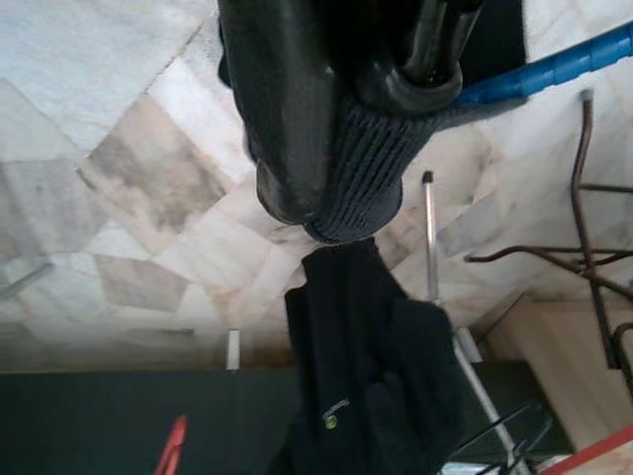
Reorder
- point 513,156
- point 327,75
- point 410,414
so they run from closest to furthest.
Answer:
point 327,75
point 410,414
point 513,156

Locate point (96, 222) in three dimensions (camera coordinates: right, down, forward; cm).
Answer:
(-59.9, -5.8, 106.7)

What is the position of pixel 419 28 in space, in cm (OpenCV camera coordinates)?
(1.8, -3.8, 6.9)

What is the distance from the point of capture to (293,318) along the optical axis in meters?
1.032

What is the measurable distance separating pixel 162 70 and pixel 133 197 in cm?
35.6

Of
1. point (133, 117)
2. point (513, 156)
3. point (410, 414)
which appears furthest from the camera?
point (513, 156)

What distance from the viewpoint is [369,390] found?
73.2 centimetres

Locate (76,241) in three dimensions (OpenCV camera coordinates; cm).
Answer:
(-67.9, -0.4, 110.9)

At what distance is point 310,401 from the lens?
2.780ft

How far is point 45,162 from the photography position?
92.8 centimetres

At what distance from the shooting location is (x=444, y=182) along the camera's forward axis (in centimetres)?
109.0

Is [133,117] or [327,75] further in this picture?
[133,117]

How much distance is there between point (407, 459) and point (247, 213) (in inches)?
28.38

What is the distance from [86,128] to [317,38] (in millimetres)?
986

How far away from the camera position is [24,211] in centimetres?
101.5

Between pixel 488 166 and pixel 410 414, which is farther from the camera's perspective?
pixel 488 166

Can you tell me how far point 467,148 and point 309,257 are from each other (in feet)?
1.652

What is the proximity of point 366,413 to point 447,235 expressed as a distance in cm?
70.4

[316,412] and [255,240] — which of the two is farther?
[255,240]

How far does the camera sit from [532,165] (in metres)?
1.083

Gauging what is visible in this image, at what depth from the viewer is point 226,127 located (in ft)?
2.988

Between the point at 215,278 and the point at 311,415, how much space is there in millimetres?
618

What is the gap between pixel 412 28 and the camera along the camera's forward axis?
6.9 centimetres
